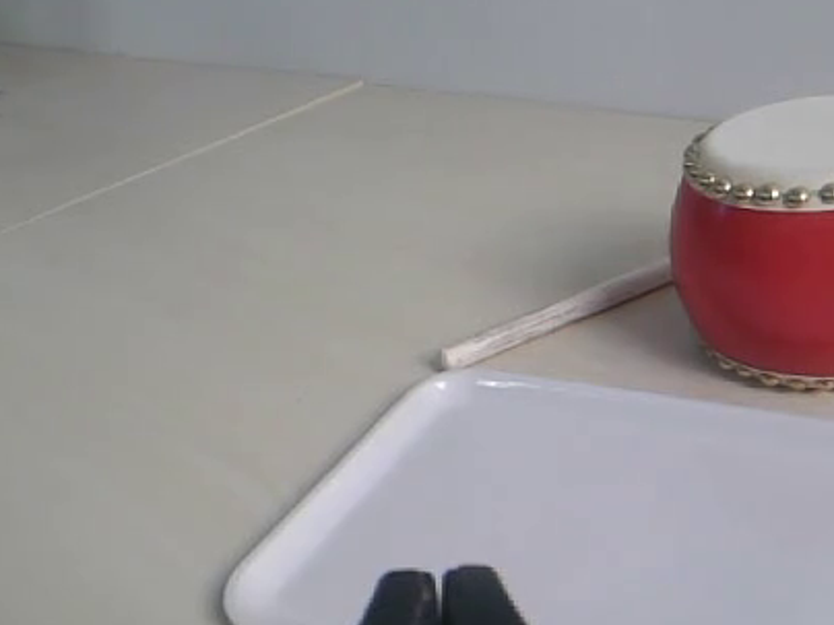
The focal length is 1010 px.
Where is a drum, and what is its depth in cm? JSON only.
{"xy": [830, 227], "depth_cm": 42.8}
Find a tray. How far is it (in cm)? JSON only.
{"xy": [748, 578], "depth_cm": 38.4}
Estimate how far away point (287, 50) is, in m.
1.17
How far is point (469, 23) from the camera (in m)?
0.96
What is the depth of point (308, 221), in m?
0.78
